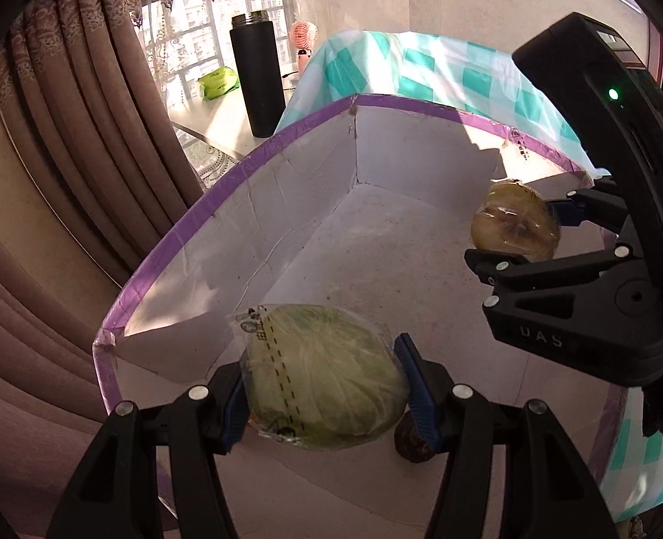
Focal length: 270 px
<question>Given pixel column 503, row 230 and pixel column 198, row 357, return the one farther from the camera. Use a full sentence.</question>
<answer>Depth comparison of pixel column 503, row 230 and pixel column 198, row 357: the farther is pixel column 198, row 357.</answer>
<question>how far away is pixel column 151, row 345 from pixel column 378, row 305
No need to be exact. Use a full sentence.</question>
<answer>The distance separating pixel column 378, row 305 and pixel column 151, row 345 is roughly 18 centimetres.</answer>
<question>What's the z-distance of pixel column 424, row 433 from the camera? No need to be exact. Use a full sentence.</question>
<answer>From where the picture was taken, pixel column 424, row 433 is about 7 centimetres away.</answer>
